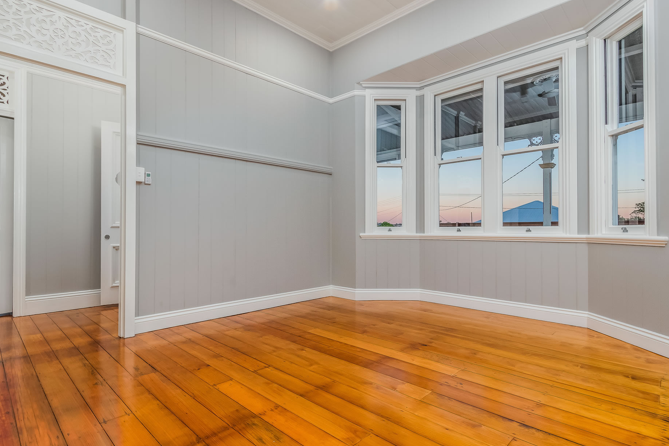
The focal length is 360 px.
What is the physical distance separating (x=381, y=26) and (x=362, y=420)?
3.98 metres

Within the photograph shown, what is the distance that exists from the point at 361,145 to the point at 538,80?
1.89 meters

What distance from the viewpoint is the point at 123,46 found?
2.79m

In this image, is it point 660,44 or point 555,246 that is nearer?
point 660,44

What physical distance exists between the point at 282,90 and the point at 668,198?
3.48 metres

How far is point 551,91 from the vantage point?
3457mm

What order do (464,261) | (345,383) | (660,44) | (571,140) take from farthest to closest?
(464,261), (571,140), (660,44), (345,383)

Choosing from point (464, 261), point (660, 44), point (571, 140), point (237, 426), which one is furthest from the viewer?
point (464, 261)

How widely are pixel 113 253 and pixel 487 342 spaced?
3965mm

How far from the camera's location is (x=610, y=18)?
292 centimetres

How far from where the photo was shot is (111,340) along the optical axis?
2.77m

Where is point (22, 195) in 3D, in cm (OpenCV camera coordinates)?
(-319, -29, 362)

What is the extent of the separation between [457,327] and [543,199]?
4.92ft

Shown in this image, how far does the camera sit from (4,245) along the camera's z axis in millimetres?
3658

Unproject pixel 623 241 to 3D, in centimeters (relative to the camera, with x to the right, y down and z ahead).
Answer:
(217, 14, 277)

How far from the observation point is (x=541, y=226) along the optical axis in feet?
11.5

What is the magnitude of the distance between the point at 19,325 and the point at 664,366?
5015 millimetres

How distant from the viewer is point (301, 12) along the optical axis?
152 inches

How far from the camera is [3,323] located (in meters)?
3.32

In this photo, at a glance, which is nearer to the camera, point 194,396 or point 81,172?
point 194,396

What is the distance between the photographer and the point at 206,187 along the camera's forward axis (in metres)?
3.34

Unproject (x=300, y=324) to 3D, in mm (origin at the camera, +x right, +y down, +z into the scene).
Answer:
(-311, 917, 3273)

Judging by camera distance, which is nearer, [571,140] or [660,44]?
[660,44]
